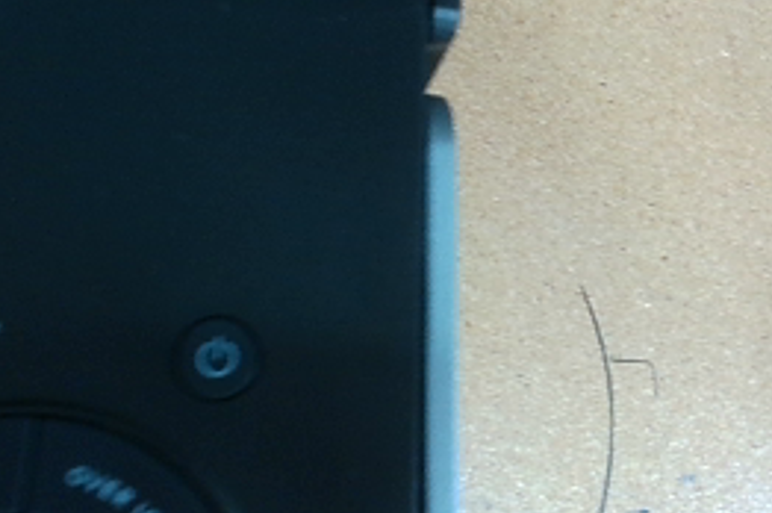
[request] gripper aperture needed for the round power button? Roughly is fine.
[reply] about 11 millimetres
[request] How far does the round power button lie from the point of view of this shot? Roughly is fine.
[reply] about 129 millimetres
